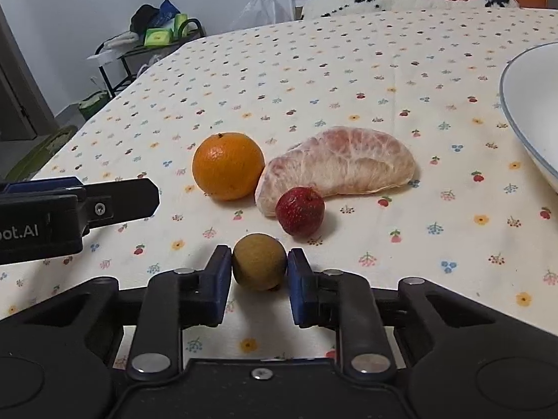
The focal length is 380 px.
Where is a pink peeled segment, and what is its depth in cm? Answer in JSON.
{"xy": [346, 159], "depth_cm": 20.2}
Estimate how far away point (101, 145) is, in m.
0.340
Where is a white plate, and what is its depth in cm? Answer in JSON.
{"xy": [553, 86], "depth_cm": 19.2}
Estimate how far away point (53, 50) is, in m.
2.277
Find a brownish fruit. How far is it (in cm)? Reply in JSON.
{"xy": [257, 258], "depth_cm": 13.1}
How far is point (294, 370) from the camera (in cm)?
5.6
